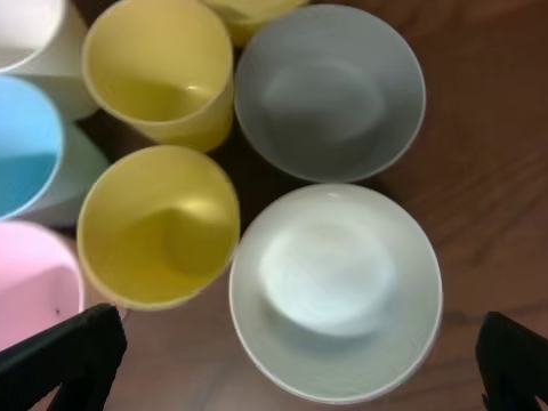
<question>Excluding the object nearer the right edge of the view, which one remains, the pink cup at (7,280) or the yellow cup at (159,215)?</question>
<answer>the pink cup</answer>
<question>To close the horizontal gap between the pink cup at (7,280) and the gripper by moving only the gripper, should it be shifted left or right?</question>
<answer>left</answer>
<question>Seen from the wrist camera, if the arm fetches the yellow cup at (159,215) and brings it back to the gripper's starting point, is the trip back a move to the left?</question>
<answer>no</answer>
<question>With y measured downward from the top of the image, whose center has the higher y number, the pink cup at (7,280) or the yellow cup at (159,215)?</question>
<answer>the pink cup</answer>
